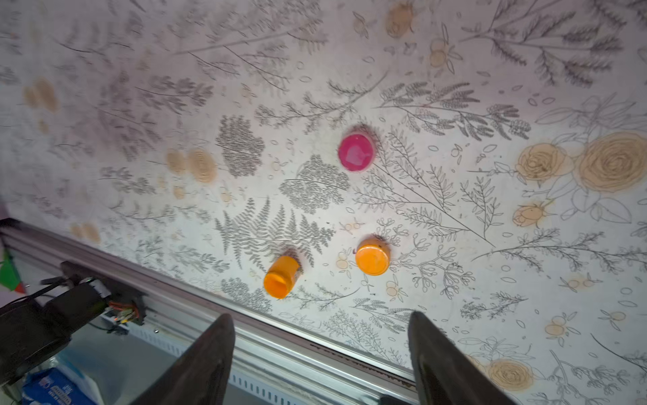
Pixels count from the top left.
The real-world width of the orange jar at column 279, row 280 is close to 0.031 m.
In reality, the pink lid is 0.030 m wide.
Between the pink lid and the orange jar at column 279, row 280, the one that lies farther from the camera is the orange jar.
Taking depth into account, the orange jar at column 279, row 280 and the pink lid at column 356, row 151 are 0.148 m apart.
